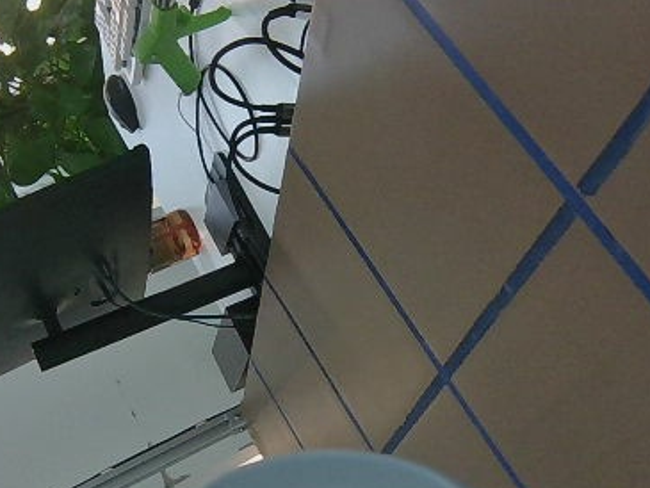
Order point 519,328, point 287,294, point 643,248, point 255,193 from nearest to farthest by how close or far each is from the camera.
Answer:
point 643,248 < point 519,328 < point 287,294 < point 255,193

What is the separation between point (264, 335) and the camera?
1.020 meters

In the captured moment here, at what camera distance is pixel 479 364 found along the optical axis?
580 millimetres

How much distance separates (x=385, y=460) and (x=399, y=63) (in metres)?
0.411

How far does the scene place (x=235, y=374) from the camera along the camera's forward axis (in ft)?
4.133

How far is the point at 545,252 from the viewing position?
46.8 centimetres

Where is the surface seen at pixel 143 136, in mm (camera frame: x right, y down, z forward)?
(-324, -193, 1470)

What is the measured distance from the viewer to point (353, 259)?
69.9cm

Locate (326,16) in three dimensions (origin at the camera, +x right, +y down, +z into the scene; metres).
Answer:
(0.001, -0.156, 0.578)

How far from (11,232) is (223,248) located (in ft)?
1.239

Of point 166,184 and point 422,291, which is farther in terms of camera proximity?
point 166,184

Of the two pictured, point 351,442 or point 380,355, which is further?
point 351,442

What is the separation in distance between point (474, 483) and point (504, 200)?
28.2 cm

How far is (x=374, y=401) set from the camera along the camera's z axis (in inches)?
30.95

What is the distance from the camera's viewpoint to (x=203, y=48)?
1018 mm

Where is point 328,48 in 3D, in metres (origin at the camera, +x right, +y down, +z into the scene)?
(0.002, -0.137, 0.593)

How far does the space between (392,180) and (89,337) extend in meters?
0.617

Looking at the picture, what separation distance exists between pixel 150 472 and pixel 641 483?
913 mm

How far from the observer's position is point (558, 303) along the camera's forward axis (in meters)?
0.476

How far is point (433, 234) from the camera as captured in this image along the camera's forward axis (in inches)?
22.34

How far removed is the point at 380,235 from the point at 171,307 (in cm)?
52.9

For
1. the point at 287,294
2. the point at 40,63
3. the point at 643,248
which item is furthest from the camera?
the point at 40,63

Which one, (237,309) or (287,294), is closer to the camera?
(287,294)
